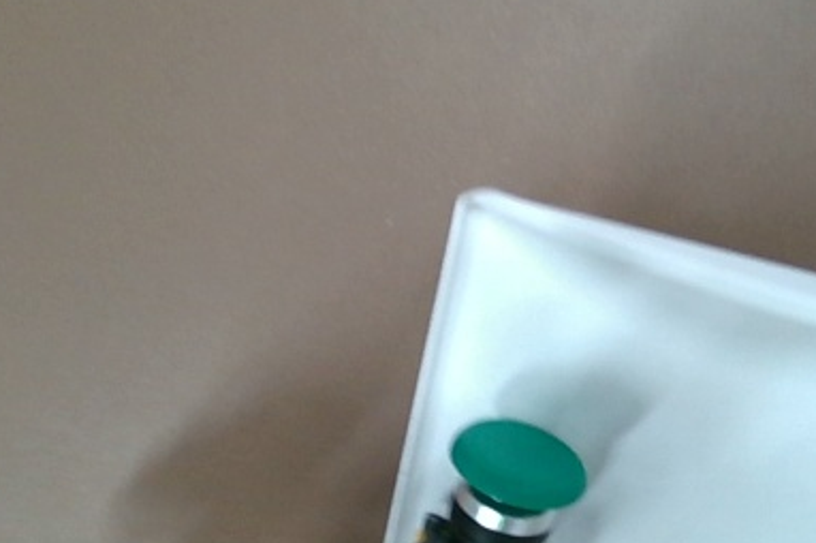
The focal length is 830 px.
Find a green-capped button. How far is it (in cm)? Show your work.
Position in the image: (515, 464)
Opposite edges: (459, 436), (580, 496)
Apparent span = sqrt((580 - 459)**2 + (496 - 436)**2) = 135 px
Physical span ~ 3.9 cm
Depth = focal length * physical span / apparent span = 830 * 3.9 / 135 = 24.0 cm
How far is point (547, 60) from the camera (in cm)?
28.7
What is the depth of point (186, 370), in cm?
34.4
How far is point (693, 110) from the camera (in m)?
0.286
